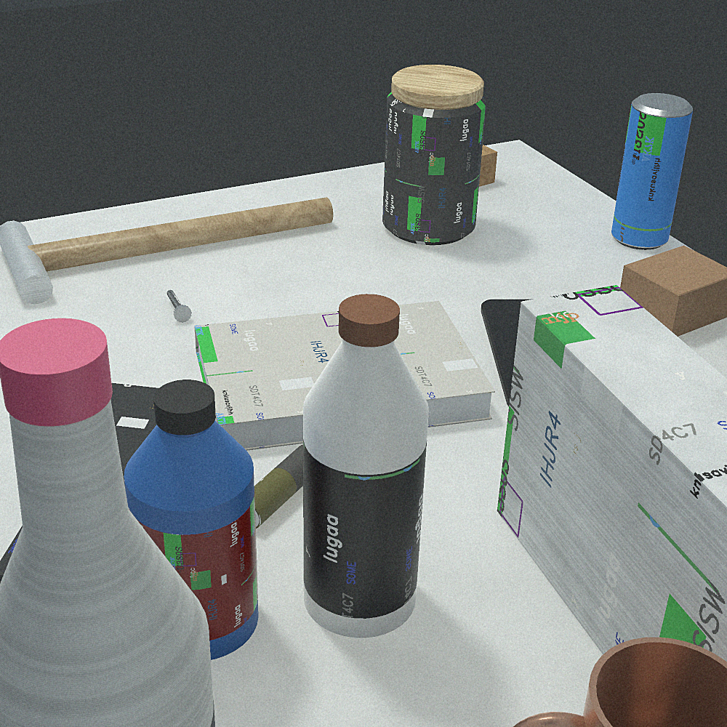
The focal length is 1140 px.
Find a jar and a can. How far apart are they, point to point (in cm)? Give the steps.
Jar: pixel (433, 153), depth ≈ 99.5 cm
Can: pixel (651, 170), depth ≈ 100.8 cm
Difference across the image ≈ 19.4 cm
Depth difference = 100.8 - 99.5 = 1.3 cm
Distance = sqrt(difference across the image^2 + depth difference^2) = sqrt(19.4^2 + 1.3^2) = 19.4 cm
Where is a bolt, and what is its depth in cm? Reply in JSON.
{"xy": [179, 309], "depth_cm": 91.2}
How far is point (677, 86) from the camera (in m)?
4.295
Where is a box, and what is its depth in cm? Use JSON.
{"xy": [678, 288], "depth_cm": 90.3}
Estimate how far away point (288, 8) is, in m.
5.069
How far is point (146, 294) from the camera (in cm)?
95.8
